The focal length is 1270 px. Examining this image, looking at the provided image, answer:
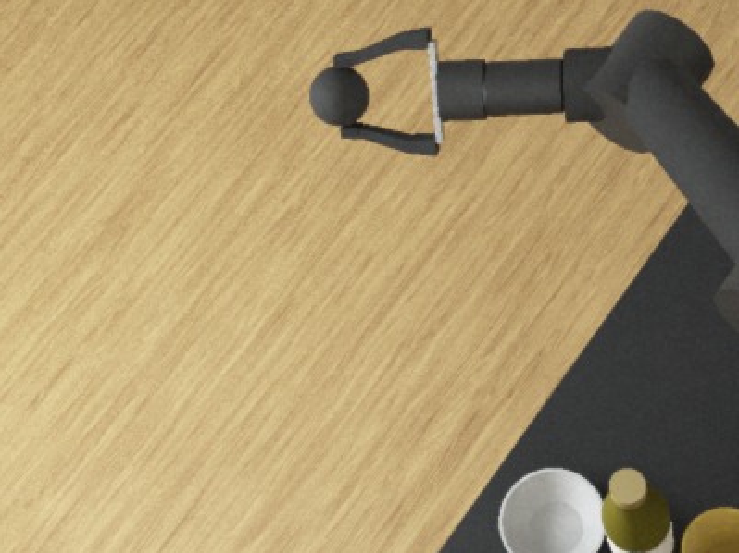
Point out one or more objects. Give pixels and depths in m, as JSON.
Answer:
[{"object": "bottle", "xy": [638, 526], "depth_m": 1.080}, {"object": "bowl", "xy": [552, 522], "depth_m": 1.267}]

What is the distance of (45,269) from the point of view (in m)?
2.567

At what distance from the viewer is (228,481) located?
2271 mm

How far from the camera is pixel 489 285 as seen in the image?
230.1 cm

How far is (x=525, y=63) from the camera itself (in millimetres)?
1133

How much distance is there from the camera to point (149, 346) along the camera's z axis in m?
2.430

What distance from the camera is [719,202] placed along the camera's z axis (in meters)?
0.900

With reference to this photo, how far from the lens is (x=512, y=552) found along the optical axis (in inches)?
48.56
